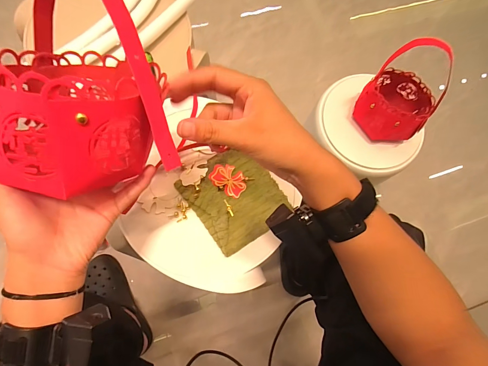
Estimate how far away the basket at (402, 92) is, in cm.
51.5
